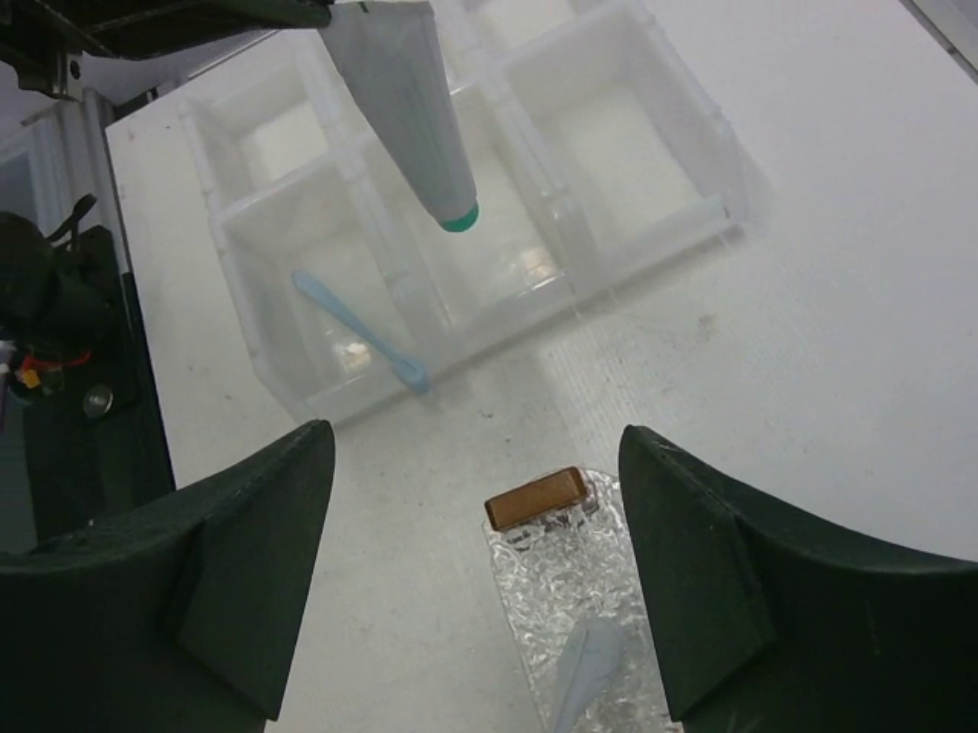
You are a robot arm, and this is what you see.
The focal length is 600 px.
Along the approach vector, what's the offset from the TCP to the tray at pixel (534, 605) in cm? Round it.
6
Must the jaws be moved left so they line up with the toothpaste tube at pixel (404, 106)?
yes
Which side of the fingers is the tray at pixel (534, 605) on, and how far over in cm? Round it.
right by 4
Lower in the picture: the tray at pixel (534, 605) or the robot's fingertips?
the tray at pixel (534, 605)
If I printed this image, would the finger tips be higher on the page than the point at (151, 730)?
yes
